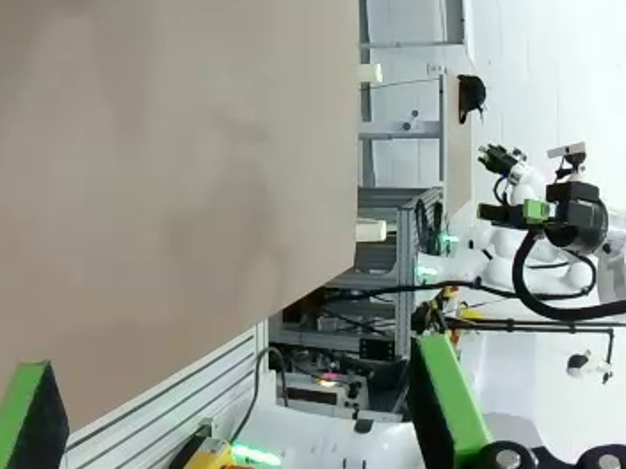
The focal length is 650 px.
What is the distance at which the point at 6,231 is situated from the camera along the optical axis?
0.341m

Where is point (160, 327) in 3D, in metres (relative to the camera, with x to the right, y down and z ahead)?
(-0.122, 0.077, 0.514)

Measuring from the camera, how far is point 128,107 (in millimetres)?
449

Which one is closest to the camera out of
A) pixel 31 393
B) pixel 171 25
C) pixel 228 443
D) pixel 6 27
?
pixel 31 393

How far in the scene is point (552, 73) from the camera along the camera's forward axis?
3904 millimetres

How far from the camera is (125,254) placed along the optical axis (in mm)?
459

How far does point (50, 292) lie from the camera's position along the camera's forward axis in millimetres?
381

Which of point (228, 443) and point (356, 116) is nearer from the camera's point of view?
point (228, 443)

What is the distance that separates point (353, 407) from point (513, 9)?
2740 millimetres

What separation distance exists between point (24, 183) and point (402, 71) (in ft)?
12.852

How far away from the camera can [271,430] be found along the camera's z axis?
3.132 feet

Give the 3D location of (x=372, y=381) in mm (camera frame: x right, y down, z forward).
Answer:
(290, 693, 3017)

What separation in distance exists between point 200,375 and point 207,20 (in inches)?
20.01

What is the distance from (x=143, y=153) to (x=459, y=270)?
2875 millimetres

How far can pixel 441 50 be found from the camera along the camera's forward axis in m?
3.982

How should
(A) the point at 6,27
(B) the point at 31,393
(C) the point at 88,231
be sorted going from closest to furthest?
(B) the point at 31,393 → (A) the point at 6,27 → (C) the point at 88,231

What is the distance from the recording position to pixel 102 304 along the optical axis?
43.5 centimetres

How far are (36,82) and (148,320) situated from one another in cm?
21.5

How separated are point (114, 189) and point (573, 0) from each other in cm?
412.6

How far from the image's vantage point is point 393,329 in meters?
2.770

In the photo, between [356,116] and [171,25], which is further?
[356,116]

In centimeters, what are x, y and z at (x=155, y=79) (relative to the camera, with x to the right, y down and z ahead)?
(-12.1, -12.0, 48.1)

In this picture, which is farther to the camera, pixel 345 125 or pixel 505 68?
pixel 505 68
